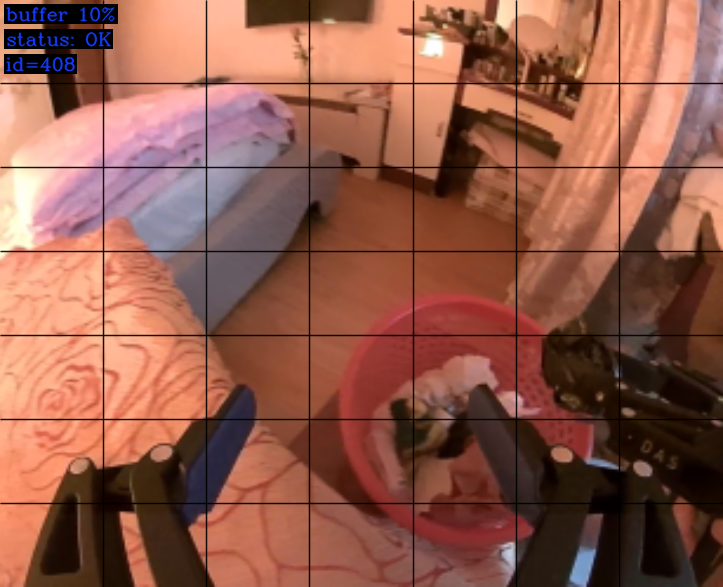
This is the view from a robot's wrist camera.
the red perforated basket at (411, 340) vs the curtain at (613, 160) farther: the curtain
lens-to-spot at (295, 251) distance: 112.4 cm
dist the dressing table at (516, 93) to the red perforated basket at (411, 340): 121.6 cm
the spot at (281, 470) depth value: 12.7 cm
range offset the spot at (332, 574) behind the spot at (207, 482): 2.8 cm
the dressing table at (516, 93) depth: 96.2 cm
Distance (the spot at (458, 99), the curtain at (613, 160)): 84.9 cm
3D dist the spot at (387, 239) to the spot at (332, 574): 118.3 cm
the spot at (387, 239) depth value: 122.5 cm
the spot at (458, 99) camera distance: 110.8 cm
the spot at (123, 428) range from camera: 12.5 cm
